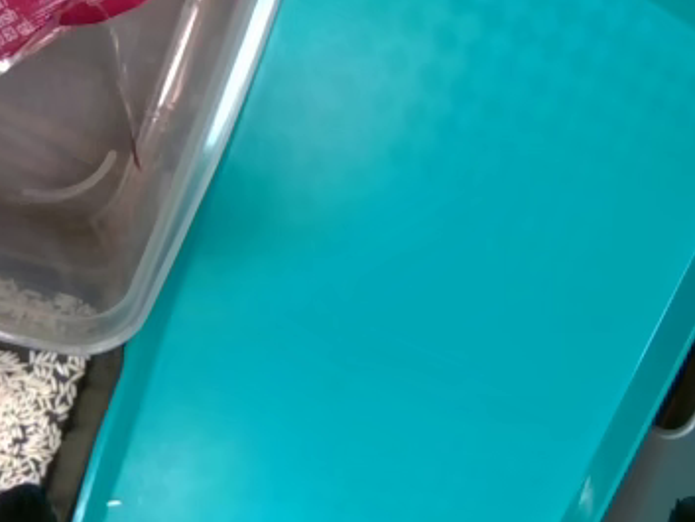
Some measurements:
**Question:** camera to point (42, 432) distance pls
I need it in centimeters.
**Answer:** 28 centimeters.

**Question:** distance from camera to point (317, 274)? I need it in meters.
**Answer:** 0.31 meters.

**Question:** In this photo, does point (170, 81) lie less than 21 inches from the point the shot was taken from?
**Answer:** Yes.

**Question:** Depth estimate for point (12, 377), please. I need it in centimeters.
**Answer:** 27 centimeters.

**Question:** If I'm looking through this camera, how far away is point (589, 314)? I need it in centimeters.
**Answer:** 36 centimeters.

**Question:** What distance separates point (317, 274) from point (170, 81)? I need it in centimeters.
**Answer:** 11 centimeters.

